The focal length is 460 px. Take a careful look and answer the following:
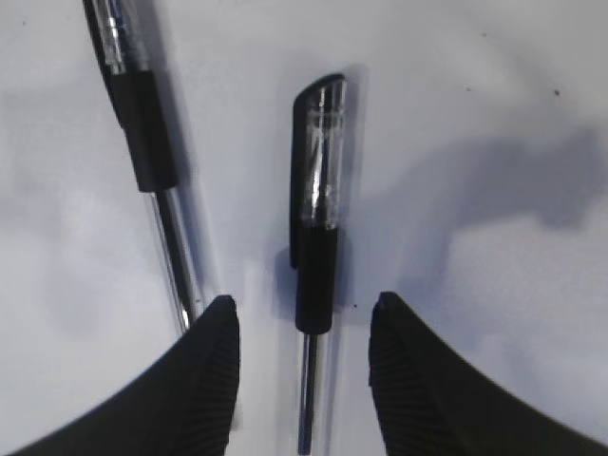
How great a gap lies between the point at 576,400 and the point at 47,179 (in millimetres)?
162

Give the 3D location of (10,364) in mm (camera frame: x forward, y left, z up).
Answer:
(154, 97, -51)

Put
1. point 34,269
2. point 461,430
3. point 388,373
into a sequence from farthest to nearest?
point 34,269, point 388,373, point 461,430

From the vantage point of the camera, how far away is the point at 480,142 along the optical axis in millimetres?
116

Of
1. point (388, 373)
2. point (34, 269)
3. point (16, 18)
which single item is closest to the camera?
point (388, 373)

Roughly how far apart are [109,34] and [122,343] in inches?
3.57

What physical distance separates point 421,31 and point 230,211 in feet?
0.219

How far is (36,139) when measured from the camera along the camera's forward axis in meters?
0.130

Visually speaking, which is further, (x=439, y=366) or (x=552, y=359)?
(x=552, y=359)

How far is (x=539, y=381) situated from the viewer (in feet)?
0.436

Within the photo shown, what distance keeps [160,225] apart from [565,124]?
0.351 feet

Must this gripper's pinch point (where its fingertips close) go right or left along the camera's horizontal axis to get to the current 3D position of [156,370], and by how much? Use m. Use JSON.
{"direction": "left", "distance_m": 0.025}

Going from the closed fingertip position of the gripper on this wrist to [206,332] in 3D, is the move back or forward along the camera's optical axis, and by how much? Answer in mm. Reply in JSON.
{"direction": "back", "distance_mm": 26}

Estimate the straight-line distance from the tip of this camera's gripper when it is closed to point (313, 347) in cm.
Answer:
1.9

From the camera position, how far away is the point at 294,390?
0.468 ft

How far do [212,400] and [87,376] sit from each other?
0.082 meters

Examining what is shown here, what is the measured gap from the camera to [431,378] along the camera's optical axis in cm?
7.9

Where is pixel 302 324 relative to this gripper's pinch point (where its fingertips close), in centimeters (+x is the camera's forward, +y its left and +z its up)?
(0.8, 0.0, -0.6)

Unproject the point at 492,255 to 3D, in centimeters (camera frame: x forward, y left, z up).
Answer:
(12.4, -4.9, -1.2)

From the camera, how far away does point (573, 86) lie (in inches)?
4.35

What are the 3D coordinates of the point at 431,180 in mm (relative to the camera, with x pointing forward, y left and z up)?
(120, -32, 8)

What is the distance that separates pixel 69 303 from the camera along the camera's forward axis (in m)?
0.144

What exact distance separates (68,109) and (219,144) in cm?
4.2

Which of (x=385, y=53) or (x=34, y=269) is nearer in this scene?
(x=385, y=53)

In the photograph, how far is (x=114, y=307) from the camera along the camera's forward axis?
5.61 inches

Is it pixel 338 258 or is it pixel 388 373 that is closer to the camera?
pixel 388 373

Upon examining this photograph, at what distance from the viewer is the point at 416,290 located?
12.9cm
